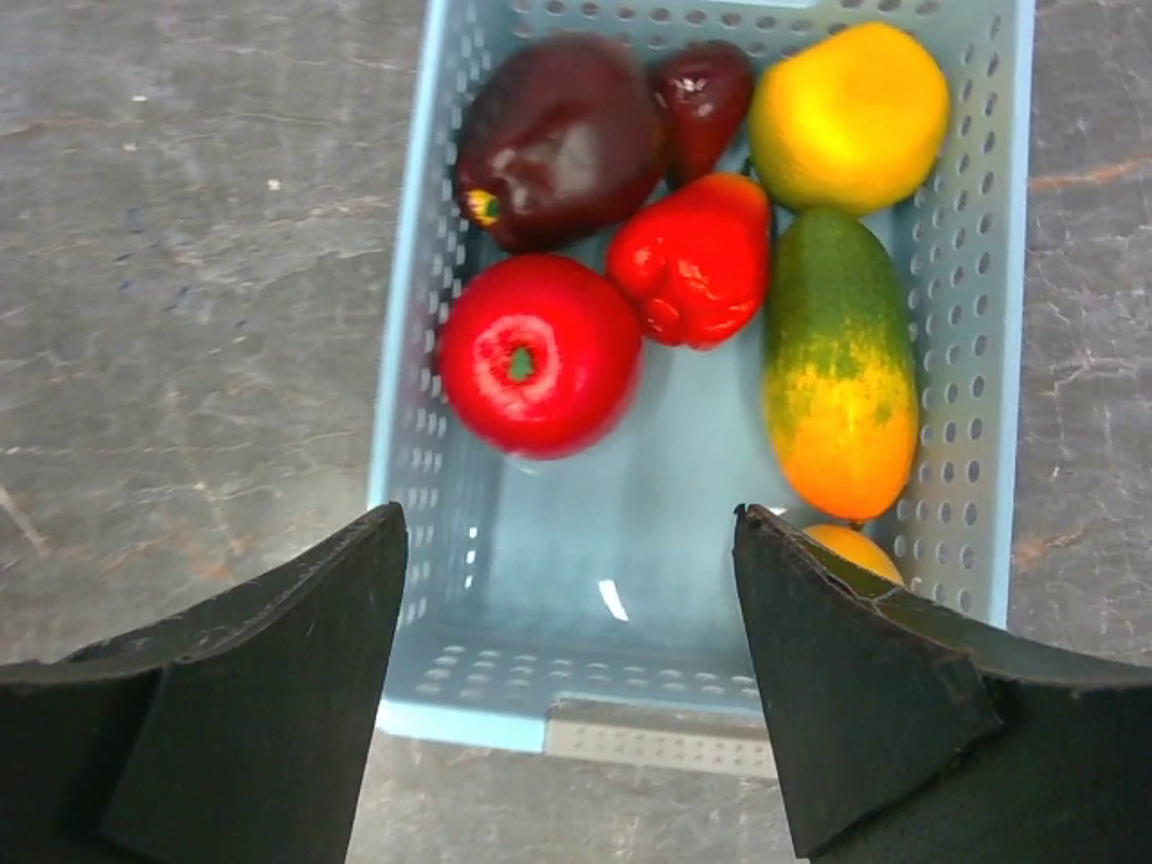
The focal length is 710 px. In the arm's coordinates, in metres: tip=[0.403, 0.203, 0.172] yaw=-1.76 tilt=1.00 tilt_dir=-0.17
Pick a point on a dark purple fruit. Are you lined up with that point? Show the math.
Dark purple fruit: pixel (562, 157)
Going straight down, the gripper lands at: (577, 511)
Gap right in the picture ≈ -0.005 m
Gap up in the picture ≈ 0.127 m
Picture right, in the arm's axes = (cos(yaw), sin(yaw)) = (cos(-1.76), sin(-1.76)) = (-0.188, -0.982)
Picture up, in the arm's axes = (-sin(yaw), cos(yaw)) = (0.982, -0.188)
Move = gap right × picture right + gap up × picture up = -0.005 × (-0.188, -0.982) + 0.127 × (0.982, -0.188) = (0.126, -0.019) m
New position = tip + move = (0.403, 0.203) + (0.126, -0.019) = (0.529, 0.184) m
Distance to move = √(0.126² + (-0.019)²) = 0.127 m
Lined up (within 0.02 m)? 0.127 ≥ 0.02, so no
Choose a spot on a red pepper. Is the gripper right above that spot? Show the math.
Red pepper: pixel (690, 256)
Going straight down, the gripper lands at: (577, 511)
Gap right in the picture ≈ 0.043 m
Gap up in the picture ≈ 0.095 m
Picture right, in the arm's axes = (cos(yaw), sin(yaw)) = (cos(-1.76), sin(-1.76)) = (-0.188, -0.982)
Picture up, in the arm's axes = (-sin(yaw), cos(yaw)) = (0.982, -0.188)
Move = gap right × picture right + gap up × picture up = 0.043 × (-0.188, -0.982) + 0.095 × (0.982, -0.188) = (0.085, -0.060) m
New position = tip + move = (0.403, 0.203) + (0.085, -0.060) = (0.488, 0.143) m
Distance to move = √(0.085² + (-0.060)²) = 0.104 m
Lined up (within 0.02 m)? 0.104 ≥ 0.02, so no
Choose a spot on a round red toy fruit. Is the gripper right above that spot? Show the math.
Round red toy fruit: pixel (542, 341)
Going straight down, the gripper lands at: (577, 511)
Gap right in the picture ≈ -0.011 m
Gap up in the picture ≈ 0.058 m
Picture right, in the arm's axes = (cos(yaw), sin(yaw)) = (cos(-1.76), sin(-1.76)) = (-0.188, -0.982)
Picture up, in the arm's axes = (-sin(yaw), cos(yaw)) = (0.982, -0.188)
Move = gap right × picture right + gap up × picture up = -0.011 × (-0.188, -0.982) + 0.058 × (0.982, -0.188) = (0.059, 0.000) m
New position = tip + move = (0.403, 0.203) + (0.059, 0.000) = (0.462, 0.203) m
Distance to move = √(0.059² + 0.000²) = 0.059 m
Lined up (within 0.02 m)? 0.059 ≥ 0.02, so no
